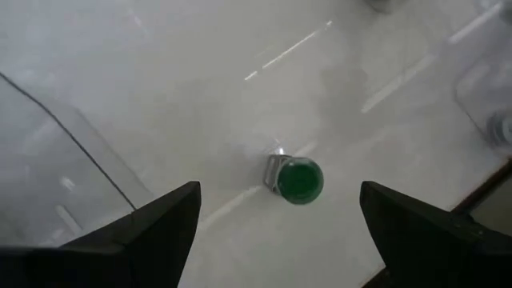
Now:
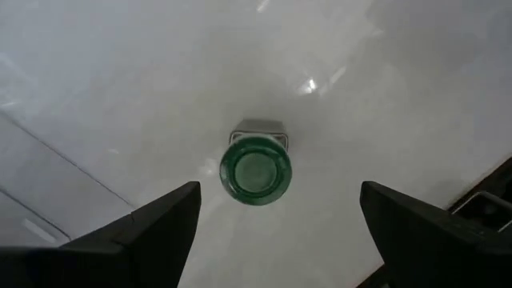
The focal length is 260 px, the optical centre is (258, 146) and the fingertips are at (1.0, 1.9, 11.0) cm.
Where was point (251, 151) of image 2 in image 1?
[298, 167]
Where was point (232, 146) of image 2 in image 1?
[284, 165]
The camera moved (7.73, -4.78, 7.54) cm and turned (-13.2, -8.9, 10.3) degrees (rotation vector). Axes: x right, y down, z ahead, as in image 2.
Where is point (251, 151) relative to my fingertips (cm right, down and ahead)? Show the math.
Same point in image 1: (298, 167)
Lens distortion: small
Without the rotation = (298, 167) rotated by (13.2, 8.9, -10.3) degrees = (339, 95)
Shift in x = 339 − 251 = 88 px
Pixels from centre = 339 − 258 = 81 px
Depth = (focal length × move right − pixels from centre × move ahead) ÷ shift = (260 × 7.73 − 81 × 7.54) ÷ 88 = (2009.8 − 610.74) ÷ 88 = 1399.06 ÷ 88 = 15.9 cm
Right of the camera = (x − centre x) × depth ÷ focal length = (251 − 258) × 15.9 ÷ 260 = -0.4 cm
Down from the camera = (y − centre y) × depth ÷ focal length = (151 − 146) × 15.9 ÷ 260 = 0.3 cm
Offset = (right, down, depth) − fingertips = (-0.4, 0.3, 15.9) − (1.0, 1.9, 11.0) = (-1.4, -1.6, 4.9) cm
Between the fingers? no
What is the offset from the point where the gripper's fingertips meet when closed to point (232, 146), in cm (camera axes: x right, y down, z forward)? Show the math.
Same point in image 1: (284, 165)
Lens distortion: small
Without the rotation = (284, 165) rotated by (13.2, 8.9, -10.3) degrees = (324, 96)
Shift in x = 324 − 232 = 92 px
Pixels from centre = 324 − 258 = 66 px
Depth = (focal length × move right − pixels from centre × move ahead) ÷ shift = (260 × 7.73 − 66 × 7.54) ÷ 92 = (2009.8 − 497.64) ÷ 92 = 1512.16 ÷ 92 = 16.4 cm
Right of the camera = (x − centre x) × depth ÷ focal length = (232 − 258) × 16.4 ÷ 260 = -1.6 cm
Down from the camera = (y − centre y) × depth ÷ focal length = (146 − 146) × 16.4 ÷ 260 = 0.0 cm
Offset = (right, down, depth) − fingertips = (-1.6, 0.0, 16.4) − (1.0, 1.9, 11.0) = (-2.6, -1.9, 5.4) cm
Between the fingers? no
